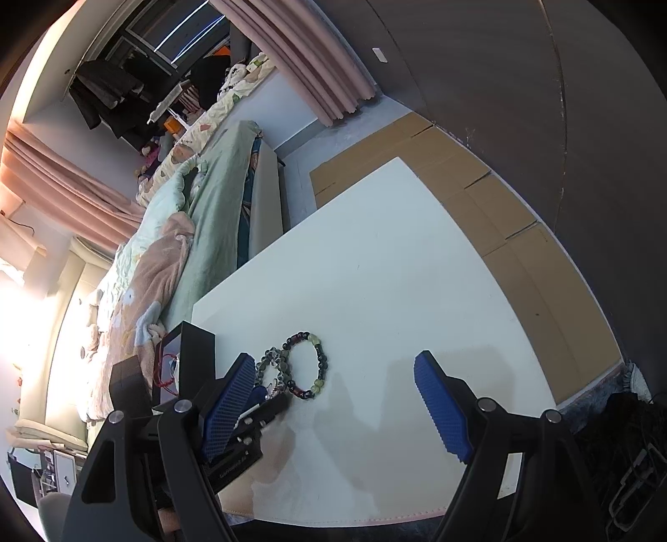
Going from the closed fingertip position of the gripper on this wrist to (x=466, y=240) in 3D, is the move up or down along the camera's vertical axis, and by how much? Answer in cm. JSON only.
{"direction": "up", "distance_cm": 7.6}

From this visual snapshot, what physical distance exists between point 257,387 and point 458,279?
0.725ft

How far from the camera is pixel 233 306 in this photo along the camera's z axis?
36.4cm

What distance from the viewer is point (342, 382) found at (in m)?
0.22

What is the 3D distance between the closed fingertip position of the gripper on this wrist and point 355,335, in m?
0.10

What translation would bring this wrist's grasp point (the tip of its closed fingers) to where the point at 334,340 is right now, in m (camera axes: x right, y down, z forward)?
(-0.001, 0.015, 0.111)

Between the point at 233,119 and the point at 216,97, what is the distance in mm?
322

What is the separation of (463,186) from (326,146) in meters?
0.96

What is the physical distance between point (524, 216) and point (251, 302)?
74.6 centimetres

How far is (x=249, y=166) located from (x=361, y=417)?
1.15 meters

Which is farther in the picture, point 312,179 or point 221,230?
point 312,179

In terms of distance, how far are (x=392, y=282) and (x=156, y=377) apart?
0.38m

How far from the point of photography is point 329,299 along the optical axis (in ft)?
0.87

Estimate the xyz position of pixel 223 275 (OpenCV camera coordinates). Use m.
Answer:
(-0.267, -0.025, 0.584)

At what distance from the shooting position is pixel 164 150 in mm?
1701

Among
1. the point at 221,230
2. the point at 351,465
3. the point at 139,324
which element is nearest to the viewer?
the point at 351,465

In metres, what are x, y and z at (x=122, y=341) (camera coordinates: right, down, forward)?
(-0.505, 0.132, 0.447)

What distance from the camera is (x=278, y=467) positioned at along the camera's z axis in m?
0.21

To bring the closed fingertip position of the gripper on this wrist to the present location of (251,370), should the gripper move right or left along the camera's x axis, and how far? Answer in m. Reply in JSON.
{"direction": "left", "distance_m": 0.038}

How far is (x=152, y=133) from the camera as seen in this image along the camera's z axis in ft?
5.26

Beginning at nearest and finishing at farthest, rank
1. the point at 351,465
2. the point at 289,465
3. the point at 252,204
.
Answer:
the point at 351,465
the point at 289,465
the point at 252,204

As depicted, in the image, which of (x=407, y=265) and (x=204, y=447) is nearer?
(x=204, y=447)

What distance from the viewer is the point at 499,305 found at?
161mm

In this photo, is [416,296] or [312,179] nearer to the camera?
[416,296]

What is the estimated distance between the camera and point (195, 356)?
308mm

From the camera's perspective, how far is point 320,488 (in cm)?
17.4

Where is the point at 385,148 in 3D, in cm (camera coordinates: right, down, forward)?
(24.4, -64.5, 106.0)
